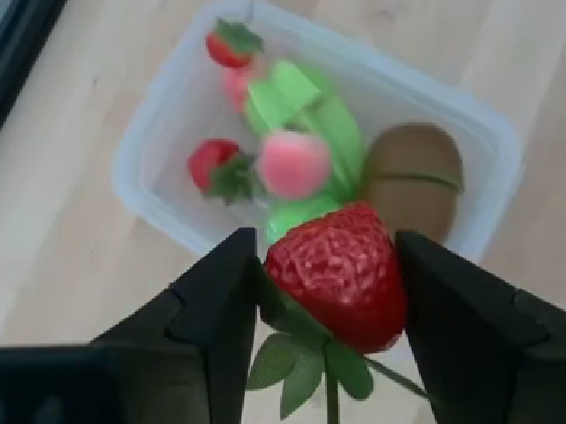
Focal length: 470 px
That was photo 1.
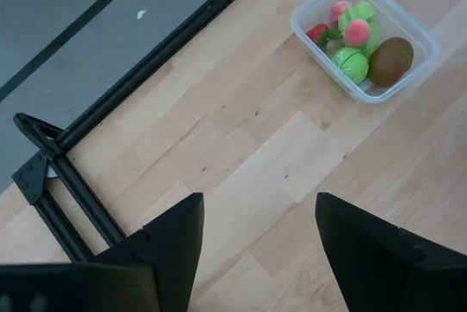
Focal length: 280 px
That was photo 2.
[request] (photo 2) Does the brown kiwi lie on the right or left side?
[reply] Right
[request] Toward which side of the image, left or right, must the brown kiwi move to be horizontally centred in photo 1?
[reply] Left
